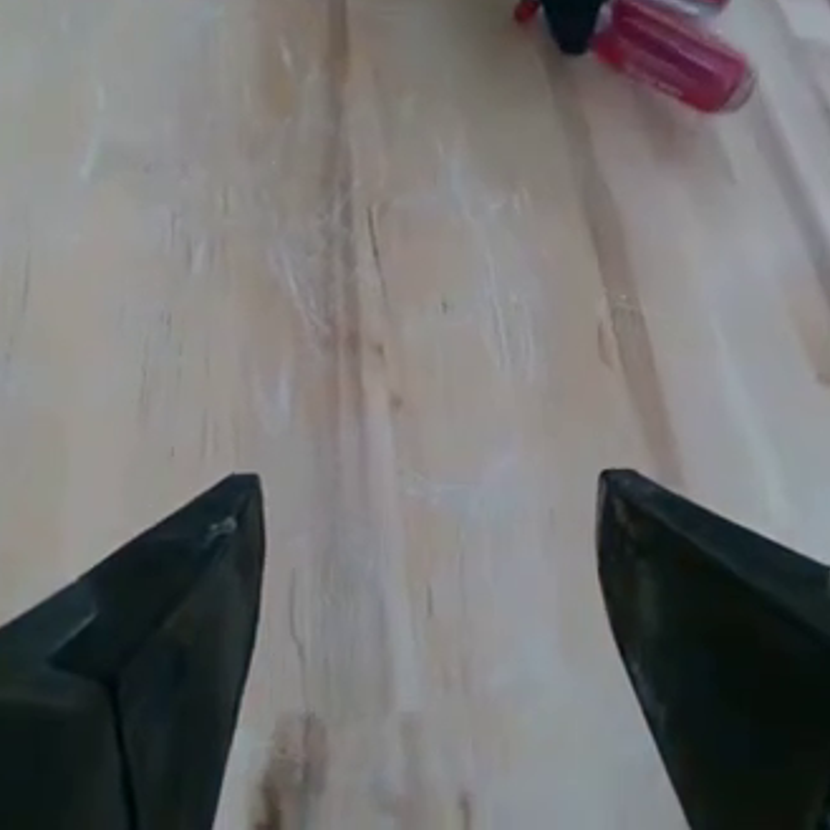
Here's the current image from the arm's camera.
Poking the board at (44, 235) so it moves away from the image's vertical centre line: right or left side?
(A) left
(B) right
(B) right
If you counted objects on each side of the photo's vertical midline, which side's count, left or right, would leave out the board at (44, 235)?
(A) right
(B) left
(A) right
